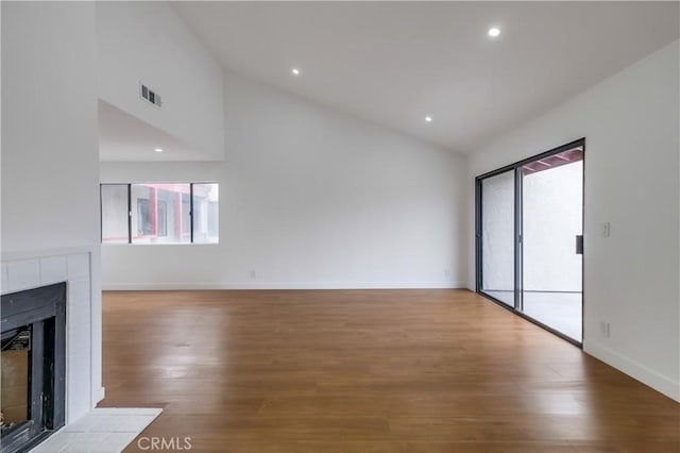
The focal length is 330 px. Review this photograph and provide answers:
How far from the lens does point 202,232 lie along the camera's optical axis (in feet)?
20.6

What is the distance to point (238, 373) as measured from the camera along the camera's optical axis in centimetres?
273

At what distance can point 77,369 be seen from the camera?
2141 millimetres

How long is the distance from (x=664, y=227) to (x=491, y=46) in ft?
6.47

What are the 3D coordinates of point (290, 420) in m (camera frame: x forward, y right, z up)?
(2.08, -0.31, -1.22)

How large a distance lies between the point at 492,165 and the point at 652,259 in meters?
2.94

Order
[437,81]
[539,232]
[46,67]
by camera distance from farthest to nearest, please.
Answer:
[539,232] > [437,81] > [46,67]

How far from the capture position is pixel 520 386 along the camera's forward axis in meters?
2.49

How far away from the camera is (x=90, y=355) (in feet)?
7.36

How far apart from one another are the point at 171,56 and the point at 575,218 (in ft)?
18.0

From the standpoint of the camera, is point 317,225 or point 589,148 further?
point 317,225

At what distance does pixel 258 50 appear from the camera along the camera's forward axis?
470 cm

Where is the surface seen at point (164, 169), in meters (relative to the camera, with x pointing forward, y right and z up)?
(6.12, -3.27, 1.06)

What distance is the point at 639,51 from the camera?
2.43 m

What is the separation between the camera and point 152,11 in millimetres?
3727

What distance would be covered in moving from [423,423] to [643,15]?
2.97 m

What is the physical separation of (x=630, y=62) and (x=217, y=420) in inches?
156

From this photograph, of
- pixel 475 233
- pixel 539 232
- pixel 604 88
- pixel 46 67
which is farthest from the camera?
pixel 475 233

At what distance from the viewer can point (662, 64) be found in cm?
233

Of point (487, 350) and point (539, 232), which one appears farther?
point (539, 232)

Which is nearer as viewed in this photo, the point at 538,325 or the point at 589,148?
the point at 589,148

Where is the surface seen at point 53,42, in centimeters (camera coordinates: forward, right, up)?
(198, -172, 111)

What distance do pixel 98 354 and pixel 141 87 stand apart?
2.69 meters
